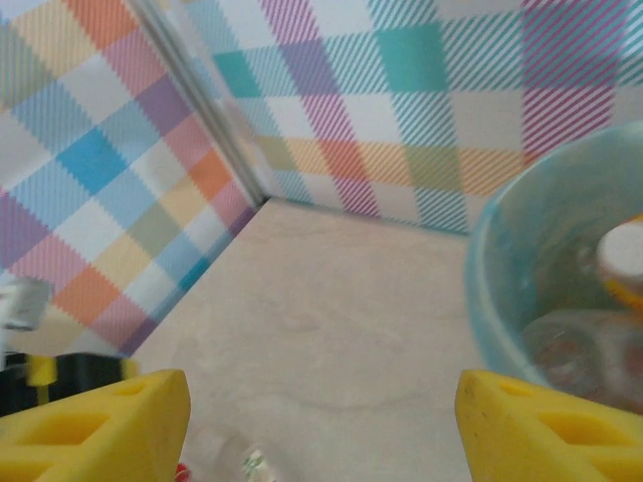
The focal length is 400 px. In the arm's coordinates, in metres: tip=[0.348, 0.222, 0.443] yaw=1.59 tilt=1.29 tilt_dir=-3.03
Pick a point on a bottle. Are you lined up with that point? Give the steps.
Bottle: at (586, 350)
Spot straight below the gripper: below the image
Gap right in the image: about 0.112 m
Gap up in the image: about 0.083 m
Image right, in the arm's axes = (cos(yaw), sin(yaw)) = (cos(1.59), sin(1.59)) = (-0.019, 1.000)
Image up, in the arm's axes = (-sin(yaw), cos(yaw)) = (-1.000, -0.019)
Move = gap right * image right + gap up * image up = 0.112 * (-0.019, 1.000) + 0.083 * (-1.000, -0.019) = (-0.085, 0.110) m
New position = tip + move = (0.348, 0.222) + (-0.085, 0.110) = (0.263, 0.332) m
Length of the move = sqrt((-0.085)^2 + 0.110^2) = 0.139 m
Lined up (within 0.02 m)? 0.139 >= 0.02, so no
